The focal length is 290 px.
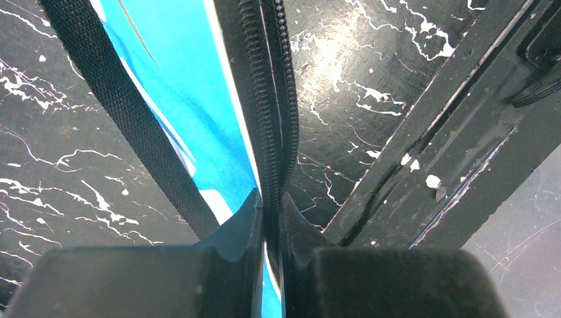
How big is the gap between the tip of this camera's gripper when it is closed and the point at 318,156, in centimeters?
13.0

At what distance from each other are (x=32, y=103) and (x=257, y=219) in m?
0.24

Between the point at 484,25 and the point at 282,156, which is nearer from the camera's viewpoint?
the point at 282,156

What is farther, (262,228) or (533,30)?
(533,30)

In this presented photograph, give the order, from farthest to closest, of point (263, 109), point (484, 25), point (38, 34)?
1. point (484, 25)
2. point (38, 34)
3. point (263, 109)

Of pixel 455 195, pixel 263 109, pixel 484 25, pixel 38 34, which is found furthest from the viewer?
pixel 455 195

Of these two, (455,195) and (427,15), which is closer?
(427,15)

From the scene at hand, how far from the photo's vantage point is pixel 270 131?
99mm

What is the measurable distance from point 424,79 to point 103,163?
11.60 inches

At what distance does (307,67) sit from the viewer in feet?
0.78

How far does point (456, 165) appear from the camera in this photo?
286 mm

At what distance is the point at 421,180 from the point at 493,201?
0.09 metres

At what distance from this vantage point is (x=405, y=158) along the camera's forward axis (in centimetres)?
28.2

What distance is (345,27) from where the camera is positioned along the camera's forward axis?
0.23 m

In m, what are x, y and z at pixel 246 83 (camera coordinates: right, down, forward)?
(-0.009, -0.024, 0.088)

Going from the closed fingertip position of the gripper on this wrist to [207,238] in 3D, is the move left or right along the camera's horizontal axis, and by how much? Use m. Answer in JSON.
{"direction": "left", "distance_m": 0.018}

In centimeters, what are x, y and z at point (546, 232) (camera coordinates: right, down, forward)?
(31.3, 8.0, 32.7)

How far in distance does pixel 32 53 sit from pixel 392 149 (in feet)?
1.03

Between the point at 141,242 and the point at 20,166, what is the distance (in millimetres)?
126

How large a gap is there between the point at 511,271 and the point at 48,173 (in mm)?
520

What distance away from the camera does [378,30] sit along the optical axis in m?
0.23

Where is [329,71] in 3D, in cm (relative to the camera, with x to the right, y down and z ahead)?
(4.5, -7.5, 24.0)

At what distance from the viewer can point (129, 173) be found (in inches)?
10.36

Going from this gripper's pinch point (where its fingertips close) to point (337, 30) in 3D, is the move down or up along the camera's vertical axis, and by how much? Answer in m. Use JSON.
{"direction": "up", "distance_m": 0.122}

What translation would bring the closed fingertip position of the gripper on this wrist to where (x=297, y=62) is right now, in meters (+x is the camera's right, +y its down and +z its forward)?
(0.020, -0.099, 0.085)

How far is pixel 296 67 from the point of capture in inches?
9.29

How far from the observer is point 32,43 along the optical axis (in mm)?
216
